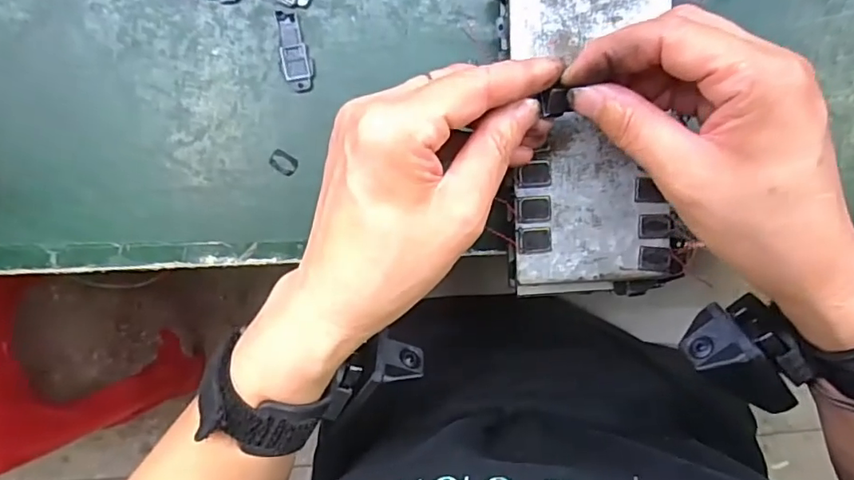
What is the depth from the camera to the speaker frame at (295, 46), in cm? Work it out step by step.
Edge pixels: (287, 10), (301, 93)
Physical size parallel to the image plane: about 4.4 cm
Apparent size = sqrt((301 - 287)^2 + (93 - 10)^2) = 84 px
Focal length: about 560 px
Distance = focal length * physical size / apparent size = 560 * 4.4 / 84 = 29.3 cm
